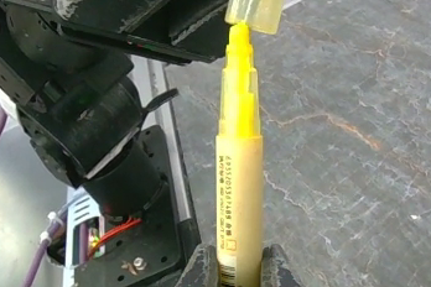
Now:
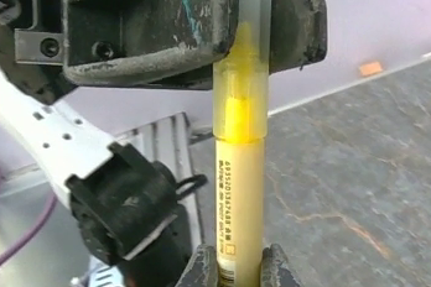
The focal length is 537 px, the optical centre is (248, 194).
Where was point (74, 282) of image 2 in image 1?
[51, 217]
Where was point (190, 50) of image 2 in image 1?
moved
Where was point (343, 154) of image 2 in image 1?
[326, 51]
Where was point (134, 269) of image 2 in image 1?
[104, 190]
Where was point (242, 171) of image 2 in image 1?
moved
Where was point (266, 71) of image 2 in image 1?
moved
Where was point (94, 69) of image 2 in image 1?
moved
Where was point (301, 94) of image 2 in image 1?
[281, 2]
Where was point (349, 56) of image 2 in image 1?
out of view
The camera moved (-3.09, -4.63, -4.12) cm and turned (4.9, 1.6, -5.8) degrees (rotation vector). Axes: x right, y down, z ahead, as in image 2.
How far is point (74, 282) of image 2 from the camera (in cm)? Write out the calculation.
Same point in image 1: (51, 217)
Lens distortion: small
Without the rotation = (51, 217) rotated by (-4.9, -1.6, 5.8) degrees = (29, 243)
Parallax in x = 29 - 74 = -45 px
Pixels from centre = 29 - 248 = -219 px
Depth = (focal length * move right - pixels from centre * move ahead) / parallax = (537 * (-3.09) - (-219) * (-4.12)) / (-45) = (-1659.33 - 902.28) / (-45) = -2561.61 / (-45) = 56.9 cm
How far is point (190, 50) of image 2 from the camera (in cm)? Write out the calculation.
Same point in image 1: it moved, so can't triangulate
Estimated depth: about 11.0 cm
